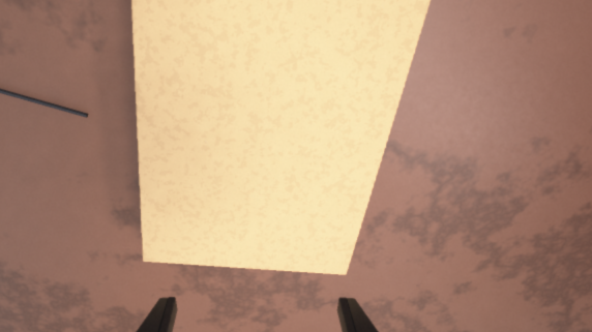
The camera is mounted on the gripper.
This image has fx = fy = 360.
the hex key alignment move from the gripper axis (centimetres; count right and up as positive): -16, +2
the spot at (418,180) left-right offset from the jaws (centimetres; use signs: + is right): +12
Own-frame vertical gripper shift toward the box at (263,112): up
